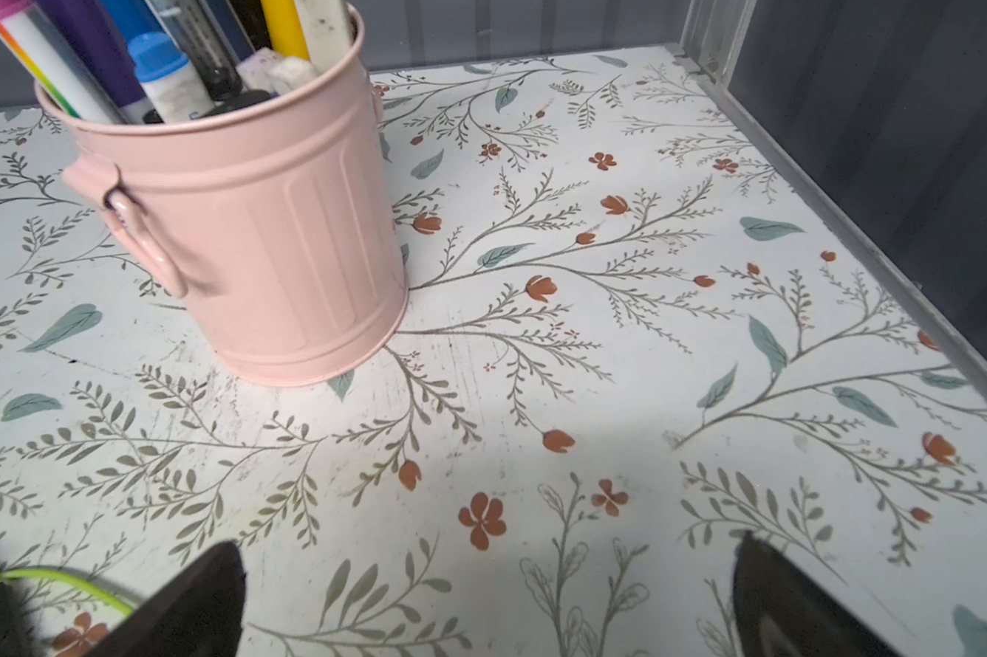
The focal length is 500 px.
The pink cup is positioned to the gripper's left.
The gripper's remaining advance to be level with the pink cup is 6.9 cm.
